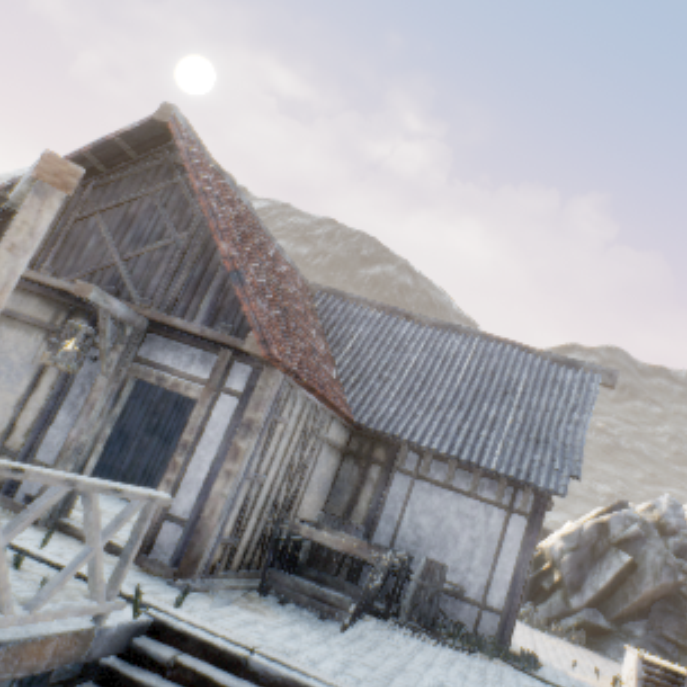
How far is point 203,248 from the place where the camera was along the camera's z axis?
10.9 meters

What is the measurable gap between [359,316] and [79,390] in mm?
7736

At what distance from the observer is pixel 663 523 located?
75.8 feet

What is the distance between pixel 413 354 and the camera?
1633cm

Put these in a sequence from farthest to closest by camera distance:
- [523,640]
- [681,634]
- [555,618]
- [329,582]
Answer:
[555,618] → [681,634] → [523,640] → [329,582]

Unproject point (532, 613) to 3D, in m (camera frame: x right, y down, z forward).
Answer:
(5.85, 8.07, 22.60)

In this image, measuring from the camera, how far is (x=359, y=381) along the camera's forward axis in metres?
15.5

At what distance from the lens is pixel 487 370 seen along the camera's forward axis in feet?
52.4

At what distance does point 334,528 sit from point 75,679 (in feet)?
23.0

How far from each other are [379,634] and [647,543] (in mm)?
14520

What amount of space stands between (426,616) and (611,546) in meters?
11.6

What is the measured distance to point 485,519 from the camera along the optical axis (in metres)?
14.4

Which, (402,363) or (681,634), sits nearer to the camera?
(402,363)

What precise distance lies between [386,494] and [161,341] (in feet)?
20.1

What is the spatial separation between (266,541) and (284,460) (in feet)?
4.67

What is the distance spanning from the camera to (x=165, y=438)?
54.7 feet

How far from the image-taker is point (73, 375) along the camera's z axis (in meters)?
11.0

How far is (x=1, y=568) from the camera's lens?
5308 millimetres

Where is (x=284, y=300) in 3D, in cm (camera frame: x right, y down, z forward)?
(-99, -82, 1296)

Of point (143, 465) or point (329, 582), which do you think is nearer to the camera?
point (329, 582)

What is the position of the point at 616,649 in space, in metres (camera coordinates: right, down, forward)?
(7.74, 8.48, 20.76)

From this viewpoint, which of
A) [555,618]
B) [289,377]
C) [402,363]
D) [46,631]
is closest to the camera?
[46,631]

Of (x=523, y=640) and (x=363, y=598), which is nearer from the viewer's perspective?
(x=363, y=598)
